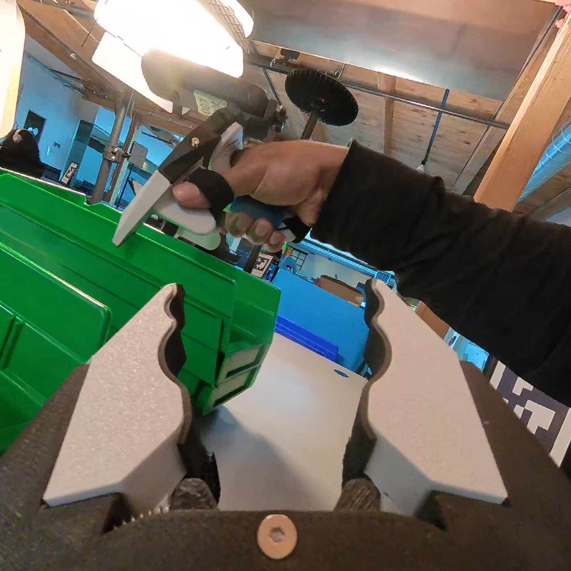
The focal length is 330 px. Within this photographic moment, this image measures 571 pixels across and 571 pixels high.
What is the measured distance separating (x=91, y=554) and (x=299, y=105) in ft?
6.92

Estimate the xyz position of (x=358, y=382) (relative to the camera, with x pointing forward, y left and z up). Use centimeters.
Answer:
(67.0, -15.0, -20.9)

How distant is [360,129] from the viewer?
206.81 inches

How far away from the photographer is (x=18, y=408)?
0.471 ft

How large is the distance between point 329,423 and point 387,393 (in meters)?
0.35

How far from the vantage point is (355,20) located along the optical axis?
2365mm

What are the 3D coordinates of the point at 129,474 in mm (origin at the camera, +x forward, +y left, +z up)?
(58, 30, -36)

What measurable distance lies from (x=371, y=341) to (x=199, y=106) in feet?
1.02

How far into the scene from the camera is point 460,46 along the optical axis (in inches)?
84.80

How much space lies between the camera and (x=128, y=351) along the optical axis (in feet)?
0.30

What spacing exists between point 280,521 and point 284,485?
222 mm

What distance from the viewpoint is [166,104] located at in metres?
0.80

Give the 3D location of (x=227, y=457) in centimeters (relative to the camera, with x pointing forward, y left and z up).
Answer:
(24.2, 4.5, -13.7)

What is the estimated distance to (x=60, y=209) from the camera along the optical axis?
0.926 feet

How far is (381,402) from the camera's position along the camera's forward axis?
0.247 ft

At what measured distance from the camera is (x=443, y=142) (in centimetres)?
468.4
